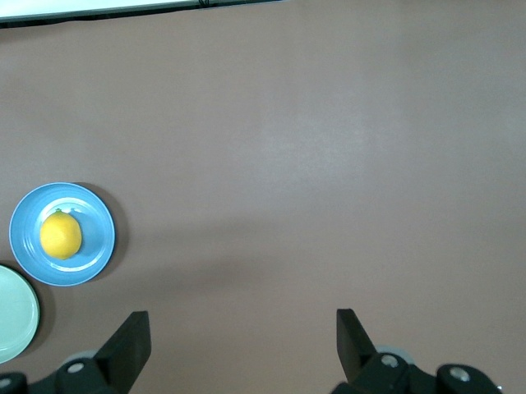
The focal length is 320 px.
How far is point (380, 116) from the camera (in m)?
0.608
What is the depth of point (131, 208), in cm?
61.7
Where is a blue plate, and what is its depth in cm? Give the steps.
Position in the image: (71, 199)
Edges: (9, 234), (114, 234)
Span in the image = 114 - 9 = 105 px
True span ≈ 19.4 cm
Depth = focal length * true span / span in the image = 320 * 19.4 / 105 = 59.1 cm
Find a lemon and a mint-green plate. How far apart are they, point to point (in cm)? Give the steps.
Lemon: pixel (61, 235), depth ≈ 55.7 cm
Mint-green plate: pixel (19, 303), depth ≈ 60.6 cm
Gap across the image ≈ 17.7 cm
Depth gap = 60.6 - 55.7 = 4.9 cm
Straight-line distance = sqrt(gap across the image^2 + depth gap^2) = sqrt(17.7^2 + 4.9^2) = 18.4 cm
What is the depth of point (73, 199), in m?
0.604
